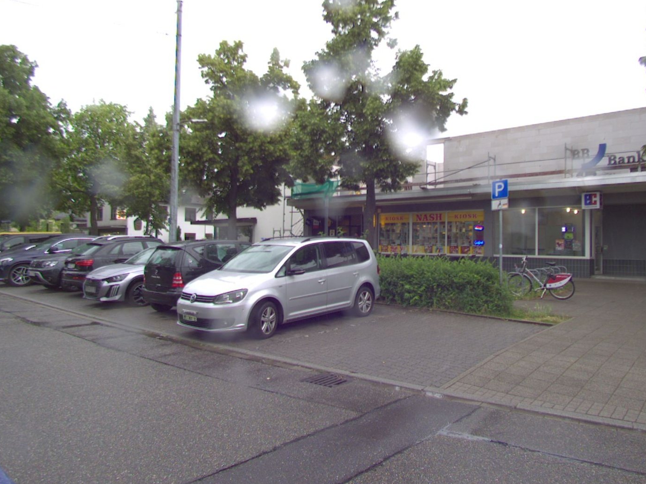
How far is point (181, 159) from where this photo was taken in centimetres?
2307

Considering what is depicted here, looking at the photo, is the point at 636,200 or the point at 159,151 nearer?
the point at 636,200

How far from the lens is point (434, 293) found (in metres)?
10.4

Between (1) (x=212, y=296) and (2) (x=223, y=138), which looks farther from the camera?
(2) (x=223, y=138)

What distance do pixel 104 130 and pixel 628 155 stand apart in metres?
32.1

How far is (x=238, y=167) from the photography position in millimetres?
22802

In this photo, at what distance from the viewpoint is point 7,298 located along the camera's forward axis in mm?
13948

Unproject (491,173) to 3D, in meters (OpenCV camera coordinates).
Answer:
(7.52, -2.94, 20.21)

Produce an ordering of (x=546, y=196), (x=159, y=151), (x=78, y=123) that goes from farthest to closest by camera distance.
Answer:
1. (x=78, y=123)
2. (x=159, y=151)
3. (x=546, y=196)

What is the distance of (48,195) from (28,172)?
7076mm

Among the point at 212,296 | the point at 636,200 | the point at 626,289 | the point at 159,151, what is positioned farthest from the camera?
the point at 159,151

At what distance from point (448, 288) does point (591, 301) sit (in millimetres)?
4300

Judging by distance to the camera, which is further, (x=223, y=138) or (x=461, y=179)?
(x=223, y=138)

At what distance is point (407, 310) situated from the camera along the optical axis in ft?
34.8

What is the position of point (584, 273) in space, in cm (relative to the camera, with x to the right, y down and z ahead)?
(1037, 123, 1789)

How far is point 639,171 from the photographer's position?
1544 cm

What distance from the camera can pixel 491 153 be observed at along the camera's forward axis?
66.4 feet

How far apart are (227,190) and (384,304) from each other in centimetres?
1524

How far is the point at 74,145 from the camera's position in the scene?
34.1 meters

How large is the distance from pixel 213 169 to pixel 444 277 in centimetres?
1343

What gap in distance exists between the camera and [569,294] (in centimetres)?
1293

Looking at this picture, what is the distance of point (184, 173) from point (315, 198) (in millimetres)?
7968

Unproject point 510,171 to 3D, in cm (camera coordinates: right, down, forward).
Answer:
(813, -296, 1965)
